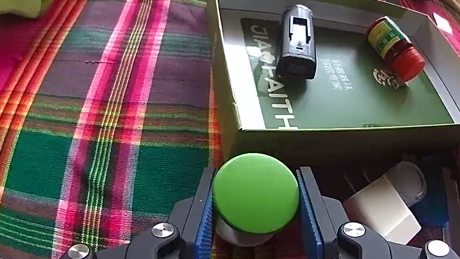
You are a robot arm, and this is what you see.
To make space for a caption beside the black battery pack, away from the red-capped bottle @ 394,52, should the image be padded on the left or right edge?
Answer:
left
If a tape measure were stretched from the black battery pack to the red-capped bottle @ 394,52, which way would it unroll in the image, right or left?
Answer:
right
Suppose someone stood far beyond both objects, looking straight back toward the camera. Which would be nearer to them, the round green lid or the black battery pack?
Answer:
the black battery pack
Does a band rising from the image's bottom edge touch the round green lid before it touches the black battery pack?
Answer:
yes
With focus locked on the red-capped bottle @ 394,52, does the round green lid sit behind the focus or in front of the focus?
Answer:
in front of the focus
